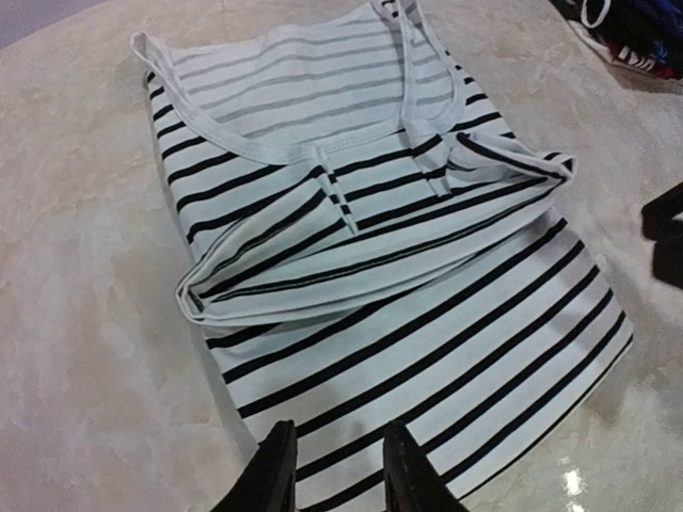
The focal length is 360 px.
Tell me the distance from the viewpoint to point (258, 386).
15.5 centimetres
Judging by depth only, is point (592, 149) nearer to the viewer than point (221, 220)?
Nope
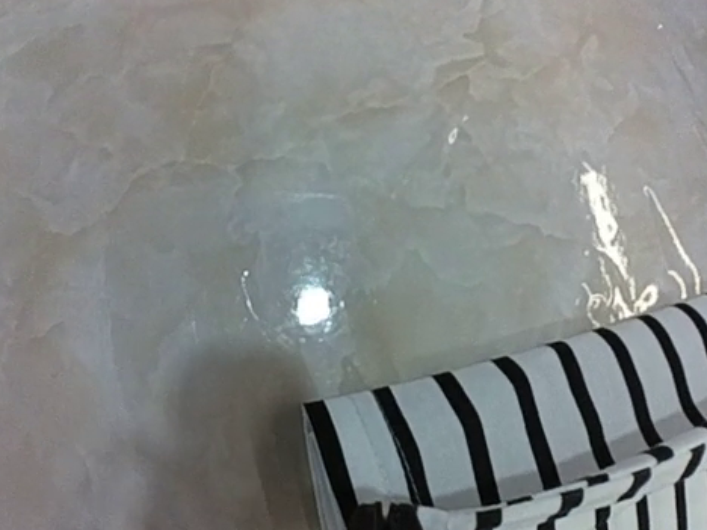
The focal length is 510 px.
Tell me the distance from the viewpoint to point (55, 156).
14.3 centimetres
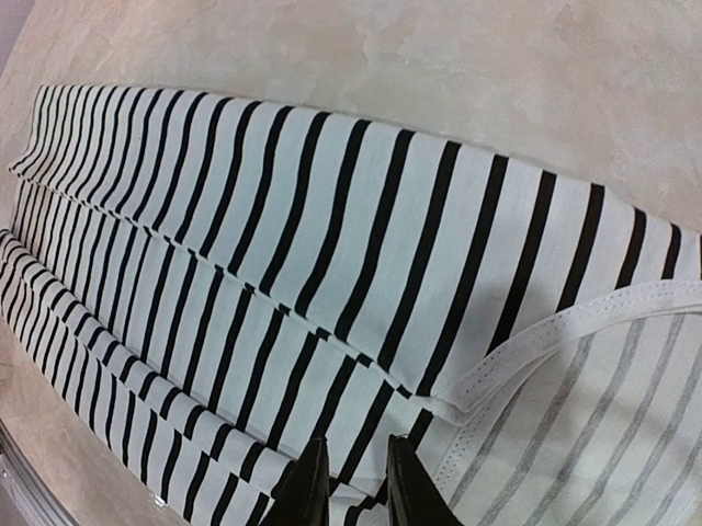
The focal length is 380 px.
Tell me the distance from the viewpoint to point (360, 194).
14.8 centimetres
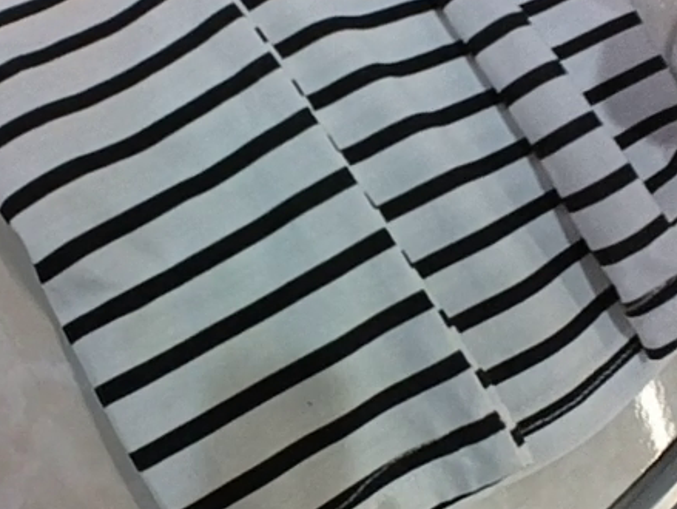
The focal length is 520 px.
Tell me the distance from the viewpoint to point (97, 145).
12.6 centimetres
